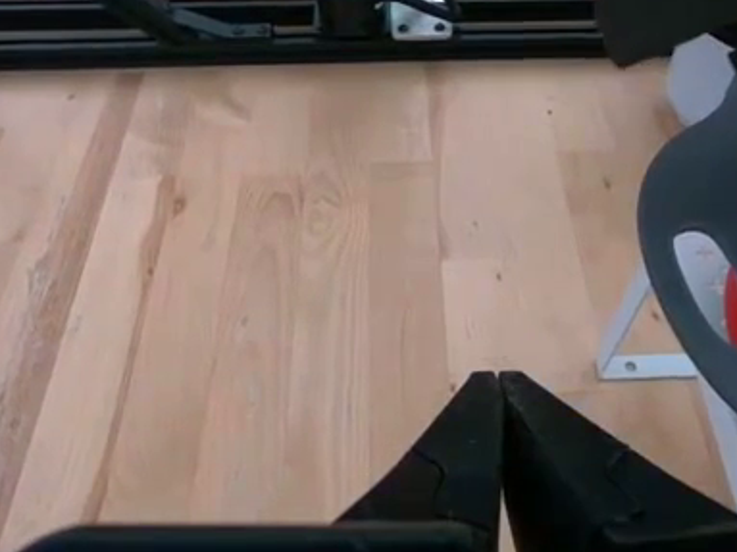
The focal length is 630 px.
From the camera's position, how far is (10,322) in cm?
40.7

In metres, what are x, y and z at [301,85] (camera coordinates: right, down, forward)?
(-0.053, -0.157, 0.523)

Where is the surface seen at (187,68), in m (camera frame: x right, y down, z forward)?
(-0.150, -0.175, 0.544)

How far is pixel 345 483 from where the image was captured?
33.3cm

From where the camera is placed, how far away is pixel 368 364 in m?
0.372

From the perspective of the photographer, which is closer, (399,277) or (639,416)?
(639,416)

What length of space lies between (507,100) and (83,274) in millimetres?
338

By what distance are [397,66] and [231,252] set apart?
225mm

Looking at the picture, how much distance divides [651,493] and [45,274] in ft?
1.438

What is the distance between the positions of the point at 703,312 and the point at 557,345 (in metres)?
0.238

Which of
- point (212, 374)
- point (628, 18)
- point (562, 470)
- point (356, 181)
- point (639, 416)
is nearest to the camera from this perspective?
point (562, 470)

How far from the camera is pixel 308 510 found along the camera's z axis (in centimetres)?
32.6

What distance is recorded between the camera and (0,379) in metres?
0.384

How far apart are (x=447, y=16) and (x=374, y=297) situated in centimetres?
27.1

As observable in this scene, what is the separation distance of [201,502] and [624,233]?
315mm

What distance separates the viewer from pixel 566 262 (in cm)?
40.5

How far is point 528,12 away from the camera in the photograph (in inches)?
21.22

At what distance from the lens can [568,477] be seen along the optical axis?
0.211ft

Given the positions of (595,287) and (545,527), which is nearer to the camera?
(545,527)

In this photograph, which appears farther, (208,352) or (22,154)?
(22,154)

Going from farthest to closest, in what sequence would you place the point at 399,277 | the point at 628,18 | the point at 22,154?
the point at 22,154 > the point at 399,277 > the point at 628,18

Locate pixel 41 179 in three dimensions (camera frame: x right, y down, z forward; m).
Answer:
(-0.236, -0.070, 0.479)

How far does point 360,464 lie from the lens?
0.338 metres
